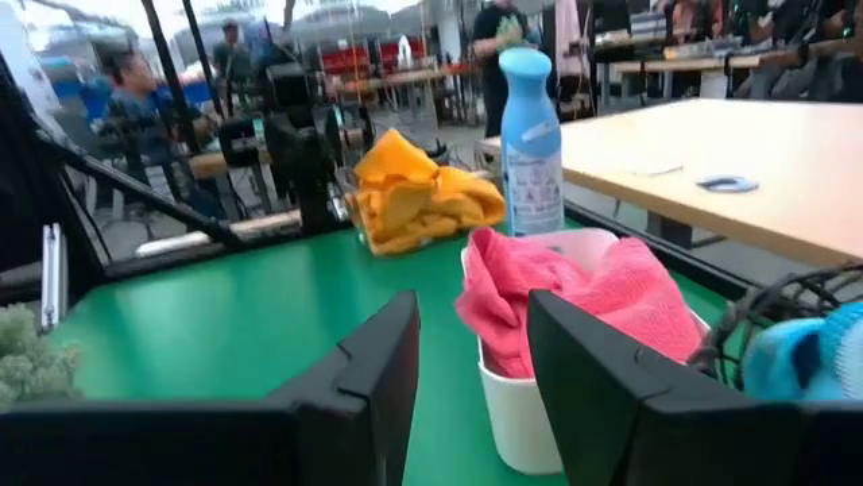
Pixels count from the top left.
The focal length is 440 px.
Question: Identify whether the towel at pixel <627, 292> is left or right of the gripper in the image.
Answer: Right

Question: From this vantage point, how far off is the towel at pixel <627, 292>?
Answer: Around 0.273 metres

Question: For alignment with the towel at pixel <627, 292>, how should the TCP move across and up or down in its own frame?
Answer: 0.113 metres right / 0.069 metres down

